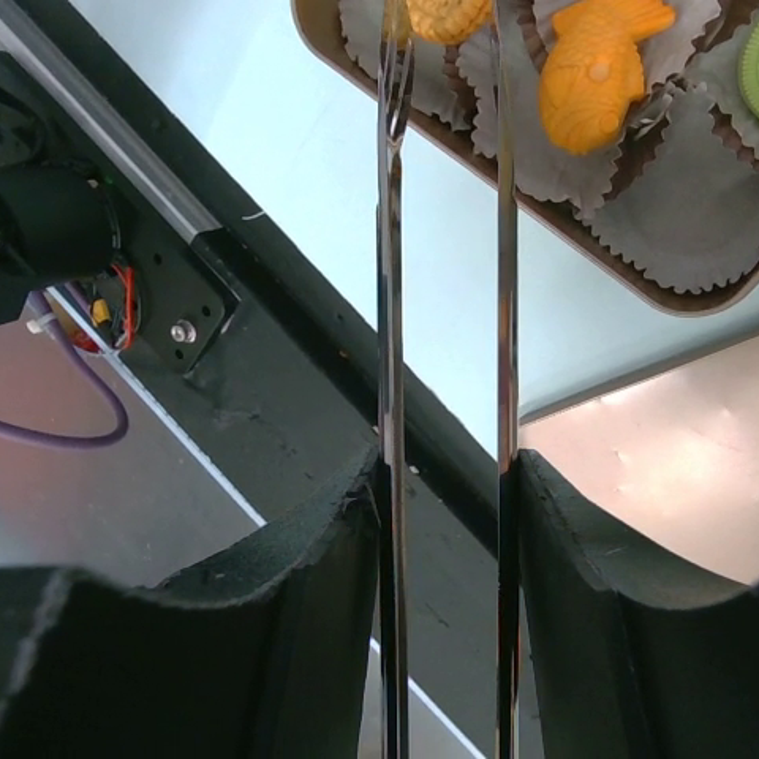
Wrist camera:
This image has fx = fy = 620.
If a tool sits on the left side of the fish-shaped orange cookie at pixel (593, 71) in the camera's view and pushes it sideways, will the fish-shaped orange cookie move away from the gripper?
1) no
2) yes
2
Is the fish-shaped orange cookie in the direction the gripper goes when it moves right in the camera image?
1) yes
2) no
1
